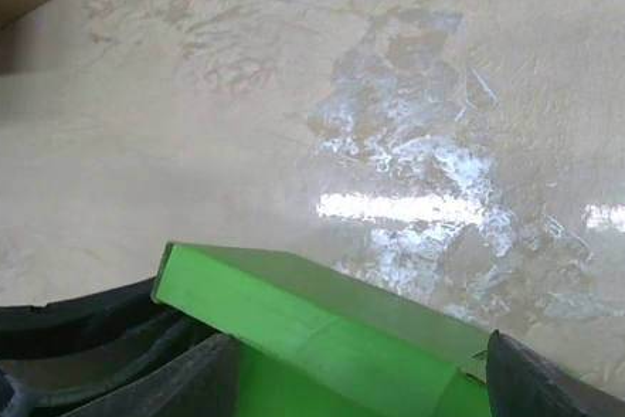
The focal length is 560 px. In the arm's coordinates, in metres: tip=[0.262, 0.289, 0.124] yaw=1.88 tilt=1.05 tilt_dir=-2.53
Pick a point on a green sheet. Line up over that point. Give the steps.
Green sheet: at (363, 383)
Where the gripper would land: (402, 345)
Gap right in the image ≈ -0.012 m
Gap up in the image ≈ -0.013 m
Image right, in the arm's axes = (cos(yaw), sin(yaw)) = (cos(1.88), sin(1.88)) = (-0.304, 0.953)
Image up, in the arm's axes = (-sin(yaw), cos(yaw)) = (-0.953, -0.304)
Move = gap right · image right + gap up · image up = -0.012 · (-0.304, 0.953) + (-0.013) · (-0.953, -0.304) = (0.016, -0.007) m
New position = tip + move = (0.262, 0.289) + (0.016, -0.007) = (0.278, 0.282) m
Distance to move = √(0.016² + (-0.007)²) = 0.017 m
Lined up before moving (within 0.02 m)? 0.017 < 0.02, so yes
